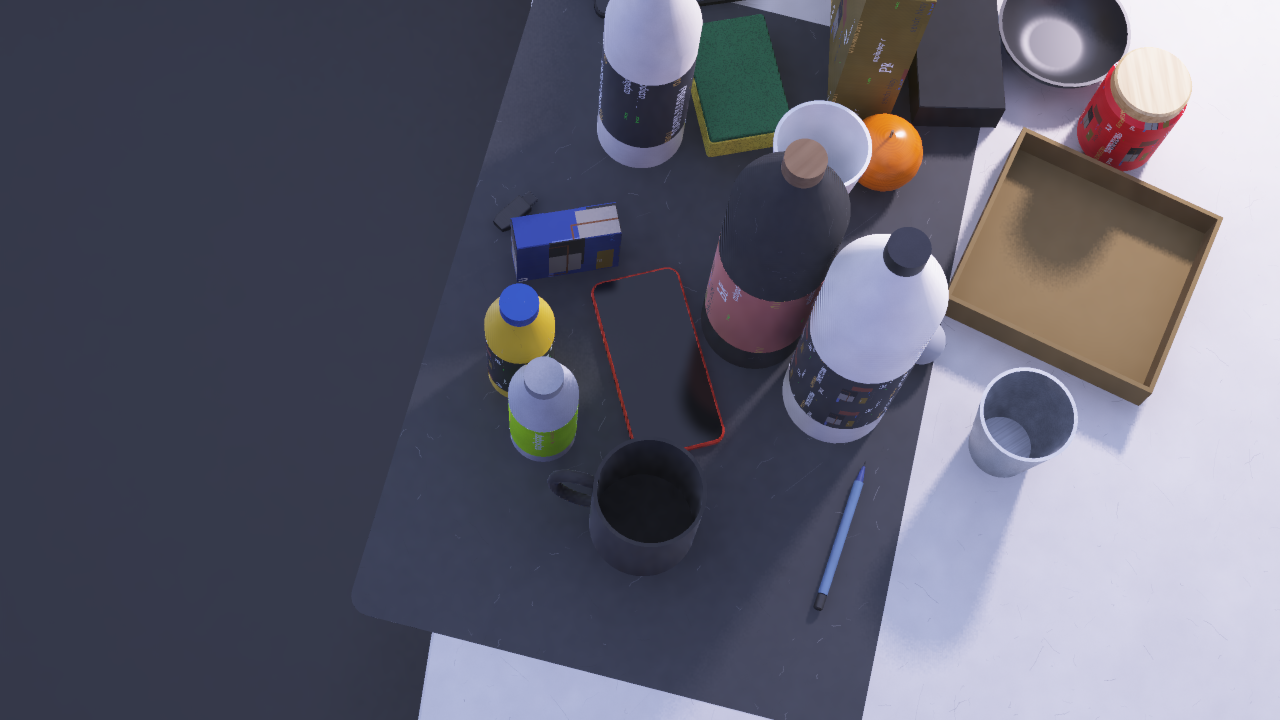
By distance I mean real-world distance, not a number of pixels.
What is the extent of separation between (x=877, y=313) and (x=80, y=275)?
4.240 feet

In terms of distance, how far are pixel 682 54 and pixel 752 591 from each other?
0.428 meters

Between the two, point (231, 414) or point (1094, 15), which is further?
point (231, 414)

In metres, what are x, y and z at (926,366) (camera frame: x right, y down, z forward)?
(0.242, 0.005, 1.473)

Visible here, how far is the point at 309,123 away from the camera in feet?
7.405

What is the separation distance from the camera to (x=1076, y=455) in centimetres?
145.5

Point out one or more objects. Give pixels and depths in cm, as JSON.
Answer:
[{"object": "pen", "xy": [839, 541], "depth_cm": 141.1}, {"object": "phone", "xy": [657, 359], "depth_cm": 145.3}]

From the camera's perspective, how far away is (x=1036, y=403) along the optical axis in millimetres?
1419

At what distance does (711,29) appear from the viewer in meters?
1.528

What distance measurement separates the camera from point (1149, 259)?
59.62 inches

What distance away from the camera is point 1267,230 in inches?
60.38

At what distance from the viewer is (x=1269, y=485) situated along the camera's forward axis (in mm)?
1456

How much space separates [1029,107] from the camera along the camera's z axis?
1561 mm

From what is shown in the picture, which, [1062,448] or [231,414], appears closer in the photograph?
[1062,448]

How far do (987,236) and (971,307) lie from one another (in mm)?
88

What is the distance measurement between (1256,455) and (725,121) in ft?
1.731

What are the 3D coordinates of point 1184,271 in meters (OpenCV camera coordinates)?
(0.471, -0.077, 1.513)
